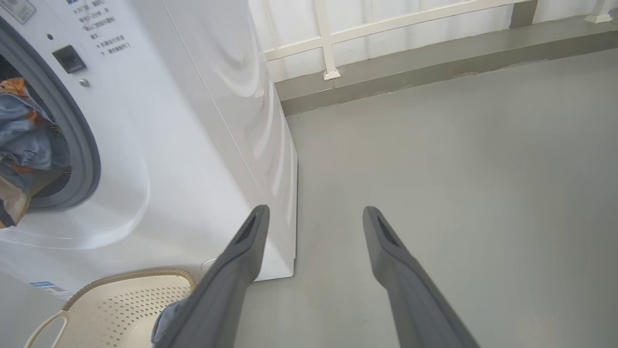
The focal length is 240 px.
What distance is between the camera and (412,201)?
54.1cm

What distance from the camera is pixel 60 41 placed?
20.1cm

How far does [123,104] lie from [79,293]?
40.8 cm

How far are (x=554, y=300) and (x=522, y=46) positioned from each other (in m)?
0.910

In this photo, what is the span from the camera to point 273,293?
1.525ft

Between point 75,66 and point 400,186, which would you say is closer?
point 75,66

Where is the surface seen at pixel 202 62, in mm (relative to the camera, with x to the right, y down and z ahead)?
(-117, -122, 264)

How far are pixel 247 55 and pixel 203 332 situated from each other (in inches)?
18.06

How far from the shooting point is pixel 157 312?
477 millimetres

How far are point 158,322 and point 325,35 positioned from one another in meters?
1.001

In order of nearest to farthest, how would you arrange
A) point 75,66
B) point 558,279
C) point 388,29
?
point 75,66
point 558,279
point 388,29

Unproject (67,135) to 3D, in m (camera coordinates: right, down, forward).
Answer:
(-0.271, -0.041, 0.261)

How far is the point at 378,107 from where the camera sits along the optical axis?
2.950 feet

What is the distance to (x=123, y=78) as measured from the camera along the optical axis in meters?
0.211

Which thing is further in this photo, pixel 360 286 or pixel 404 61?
pixel 404 61

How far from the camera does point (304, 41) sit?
3.130 ft

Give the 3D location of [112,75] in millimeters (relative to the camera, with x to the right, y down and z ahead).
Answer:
(-174, -86, 209)

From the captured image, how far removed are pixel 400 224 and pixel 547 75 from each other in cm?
80.0

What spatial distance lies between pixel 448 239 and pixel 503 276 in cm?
9.9

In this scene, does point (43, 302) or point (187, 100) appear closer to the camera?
point (187, 100)

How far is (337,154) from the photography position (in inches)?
29.33

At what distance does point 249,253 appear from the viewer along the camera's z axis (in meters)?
0.077

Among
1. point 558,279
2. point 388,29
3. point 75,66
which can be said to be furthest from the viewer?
point 388,29
